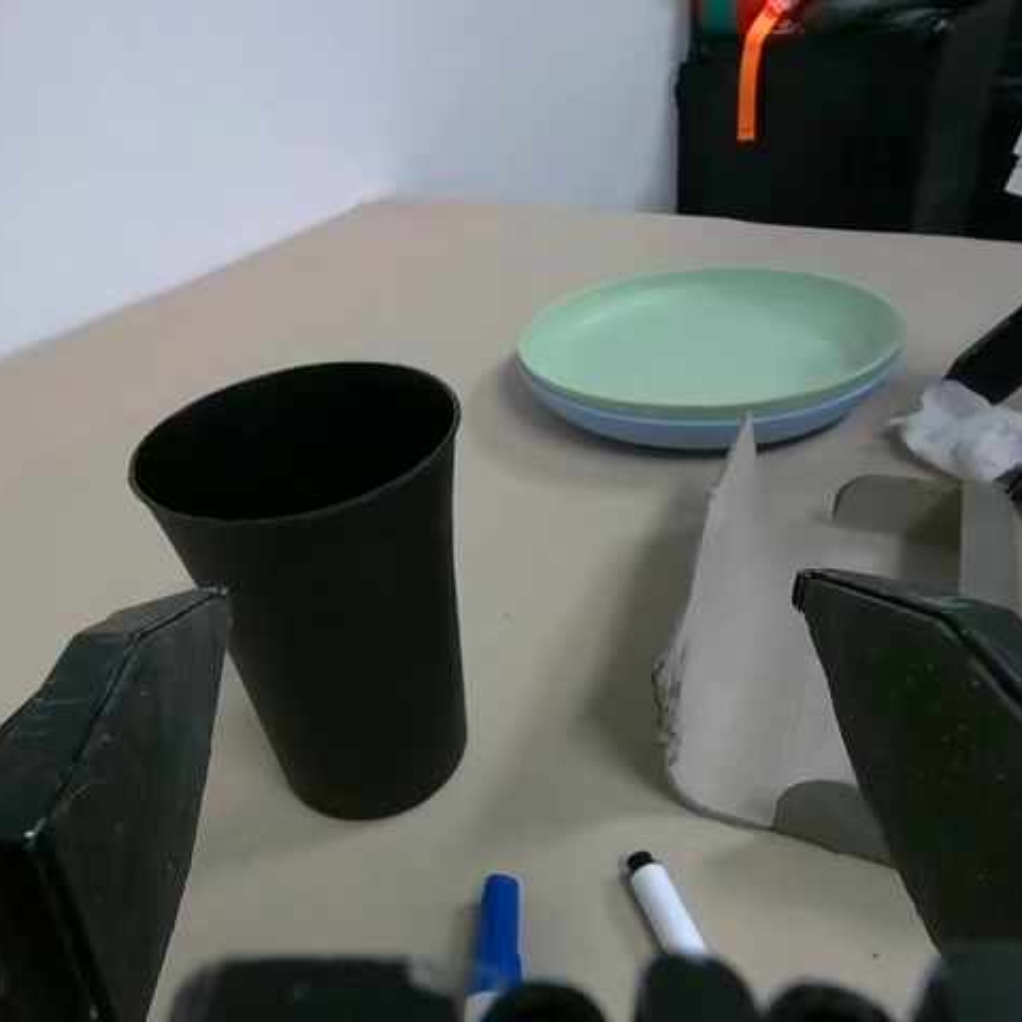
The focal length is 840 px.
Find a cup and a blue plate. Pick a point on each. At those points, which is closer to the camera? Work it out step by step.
Cup: at (356, 522), depth ≈ 17.5 cm
Blue plate: at (673, 435), depth ≈ 35.7 cm
Depths: 17.5 < 35.7
Closer: cup
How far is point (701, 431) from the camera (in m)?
0.352
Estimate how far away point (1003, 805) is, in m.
0.068
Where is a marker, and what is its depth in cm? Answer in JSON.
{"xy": [650, 878], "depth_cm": 20.1}
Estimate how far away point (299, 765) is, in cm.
22.5
